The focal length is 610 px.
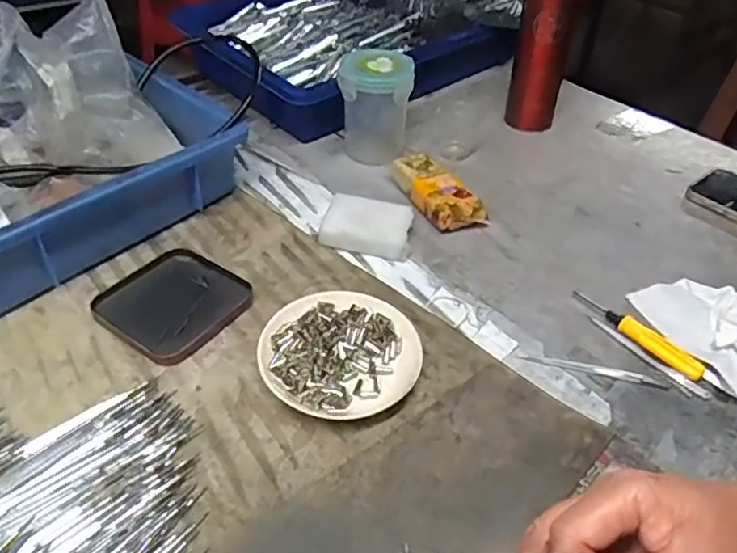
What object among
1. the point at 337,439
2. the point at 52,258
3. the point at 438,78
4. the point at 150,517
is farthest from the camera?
the point at 438,78

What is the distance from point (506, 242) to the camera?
586 millimetres

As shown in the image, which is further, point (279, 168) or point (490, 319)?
point (279, 168)

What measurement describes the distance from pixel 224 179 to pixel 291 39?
22.2cm

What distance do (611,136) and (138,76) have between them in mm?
539

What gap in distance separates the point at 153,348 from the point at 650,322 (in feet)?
1.299

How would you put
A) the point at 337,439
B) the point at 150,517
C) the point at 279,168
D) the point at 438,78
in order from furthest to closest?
the point at 438,78 → the point at 279,168 → the point at 337,439 → the point at 150,517

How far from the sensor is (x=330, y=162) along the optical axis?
2.223 feet

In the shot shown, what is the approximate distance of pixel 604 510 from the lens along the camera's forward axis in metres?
0.271

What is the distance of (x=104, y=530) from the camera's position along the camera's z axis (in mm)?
347

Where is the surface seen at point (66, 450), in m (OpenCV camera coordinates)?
(-0.191, 0.110, 0.389)

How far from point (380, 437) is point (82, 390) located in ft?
0.715

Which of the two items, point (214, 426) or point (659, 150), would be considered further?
point (659, 150)

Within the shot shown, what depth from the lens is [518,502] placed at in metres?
0.385

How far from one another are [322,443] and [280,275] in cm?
17.6

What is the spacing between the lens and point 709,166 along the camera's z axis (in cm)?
66.3

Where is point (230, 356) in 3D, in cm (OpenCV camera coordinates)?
(-10.6, 6.2, 47.2)

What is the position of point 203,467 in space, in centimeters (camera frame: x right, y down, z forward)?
(-10.8, 12.5, 40.0)

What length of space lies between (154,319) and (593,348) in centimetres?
35.1

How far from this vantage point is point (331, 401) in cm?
43.2

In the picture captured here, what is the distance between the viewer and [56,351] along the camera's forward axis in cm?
46.9

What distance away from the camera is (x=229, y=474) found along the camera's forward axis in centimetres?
39.8
